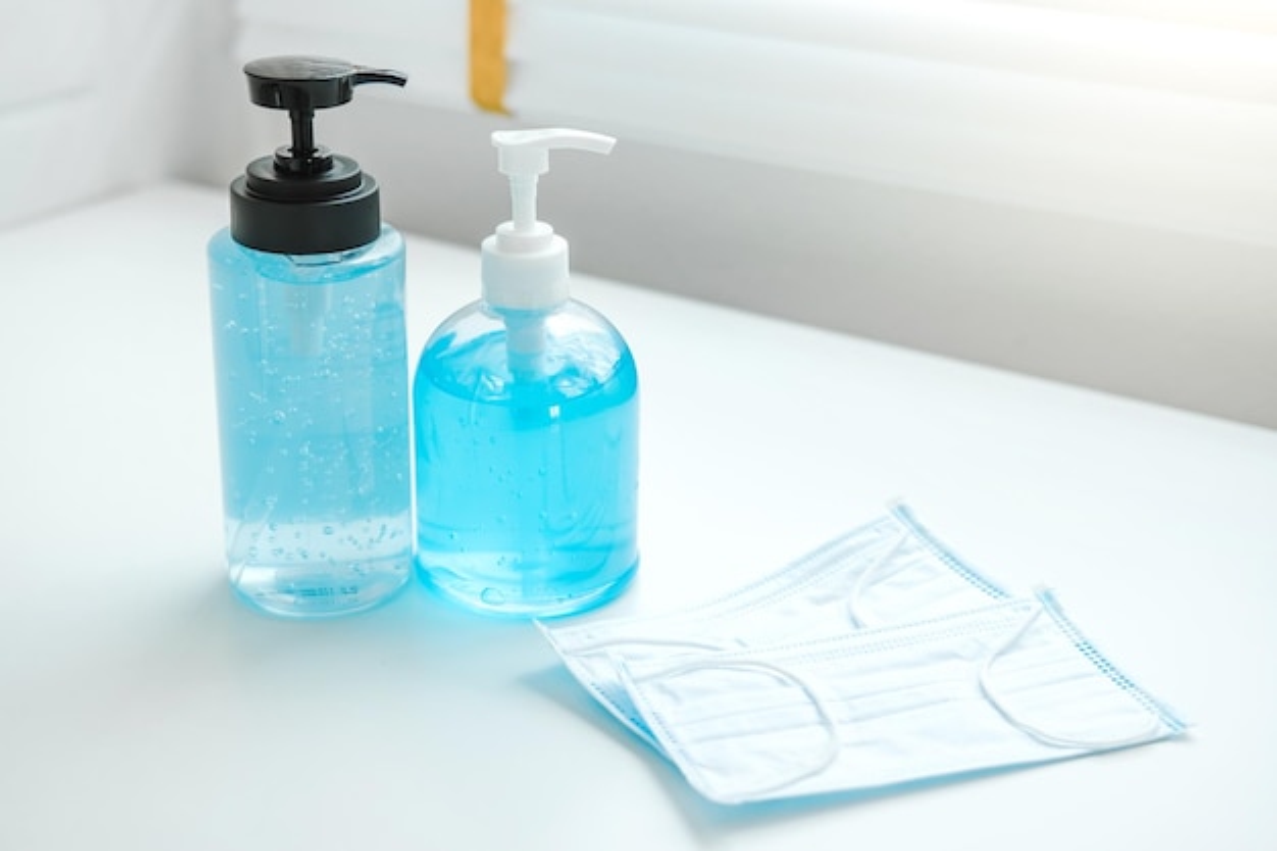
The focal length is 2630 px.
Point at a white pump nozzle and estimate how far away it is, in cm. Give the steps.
Position in the image: (523, 235)
Endpoints: (515, 309), (545, 129)
Size in the image = sqrt((545 - 515)^2 + (309 - 129)^2) = 182 px
Actual size: about 6.2 cm
Depth = focal length * actual size / size in the image = 2630 * 6.2 / 182 = 89.6 cm
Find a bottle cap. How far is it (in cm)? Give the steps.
Position in the image: (307, 168)
Endpoints: (300, 254), (313, 58)
Size in the image = sqrt((313 - 300)^2 + (254 - 58)^2) = 196 px
Actual size: about 6.5 cm
Depth = focal length * actual size / size in the image = 2630 * 6.5 / 196 = 87.2 cm
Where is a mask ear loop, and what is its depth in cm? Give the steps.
Position in the image: (780, 674)
Endpoints: (684, 662), (833, 760)
Size in the image = sqrt((833 - 684)^2 + (760 - 662)^2) = 178 px
Actual size: about 5.8 cm
Depth = focal length * actual size / size in the image = 2630 * 5.8 / 178 = 85.7 cm
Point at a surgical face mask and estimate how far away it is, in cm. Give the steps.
Position in the image: (892, 705)
Endpoints: (647, 725), (1161, 705)
Size in the image = sqrt((1161 - 647)^2 + (725 - 705)^2) = 514 px
Actual size: about 17.2 cm
Depth = focal length * actual size / size in the image = 2630 * 17.2 / 514 = 88.0 cm
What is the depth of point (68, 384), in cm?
111.9
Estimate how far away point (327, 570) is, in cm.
93.4
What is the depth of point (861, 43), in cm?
118.3
